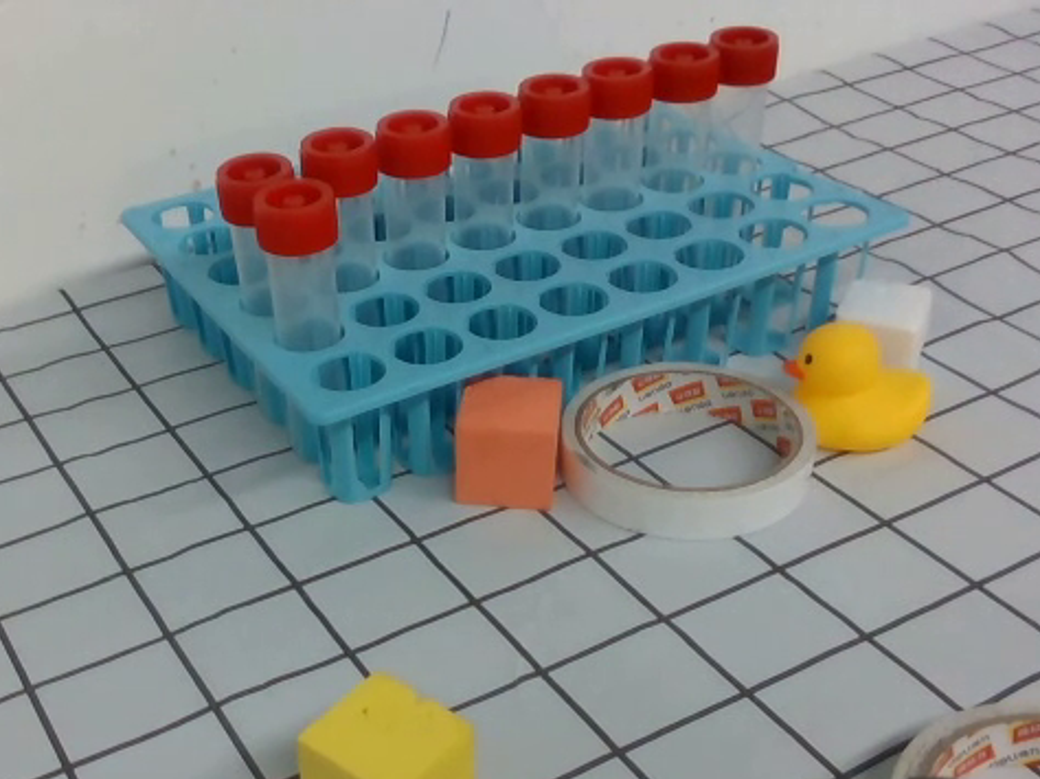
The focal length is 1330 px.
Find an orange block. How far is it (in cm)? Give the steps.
Location: (507, 418)
Endpoints: (501, 506), (512, 377)
Apparent span = sqrt((512 - 501)^2 + (506 - 377)^2) = 129 px
Real span ≈ 4.8 cm
Depth = focal length * real span / apparent span = 1330 * 4.8 / 129 = 49.5 cm
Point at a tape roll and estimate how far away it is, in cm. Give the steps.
Location: (692, 514)
Endpoints: (562, 452), (815, 452)
Apparent span = 815 - 562 = 253 px
Real span ≈ 9.1 cm
Depth = focal length * real span / apparent span = 1330 * 9.1 / 253 = 47.8 cm
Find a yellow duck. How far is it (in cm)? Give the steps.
Location: (867, 407)
Endpoints: (799, 349), (905, 438)
Apparent span = sqrt((905 - 799)^2 + (438 - 349)^2) = 138 px
Real span ≈ 5.2 cm
Depth = focal length * real span / apparent span = 1330 * 5.2 / 138 = 50.1 cm
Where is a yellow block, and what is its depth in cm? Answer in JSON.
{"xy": [385, 758], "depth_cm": 34.7}
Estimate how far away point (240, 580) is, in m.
0.468
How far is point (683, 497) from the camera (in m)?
0.471
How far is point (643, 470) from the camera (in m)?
0.512
